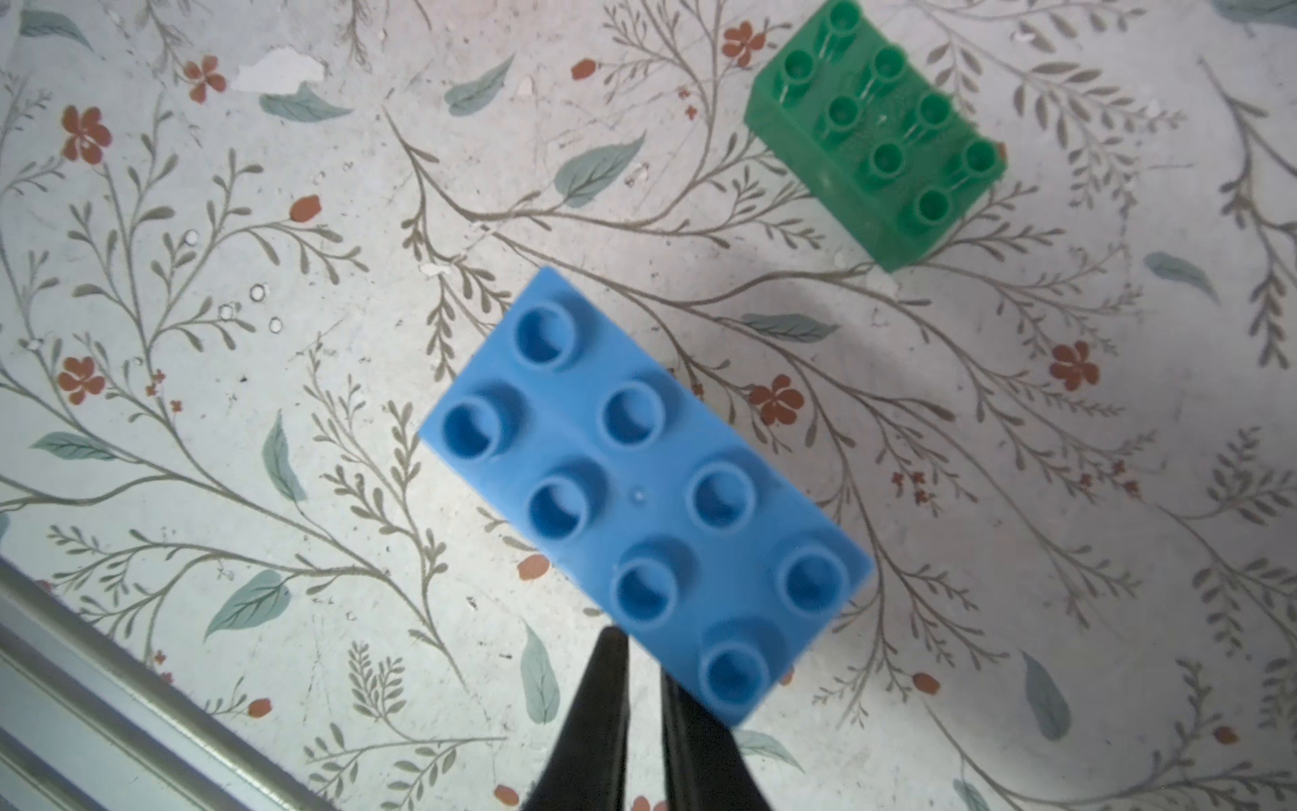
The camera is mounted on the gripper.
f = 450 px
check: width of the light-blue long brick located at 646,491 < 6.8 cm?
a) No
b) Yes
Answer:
b
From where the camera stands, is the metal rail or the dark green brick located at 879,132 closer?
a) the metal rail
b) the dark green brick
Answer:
b
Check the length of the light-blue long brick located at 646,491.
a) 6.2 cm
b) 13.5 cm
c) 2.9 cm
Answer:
a
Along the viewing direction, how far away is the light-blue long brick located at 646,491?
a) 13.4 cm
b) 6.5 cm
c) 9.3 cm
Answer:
b
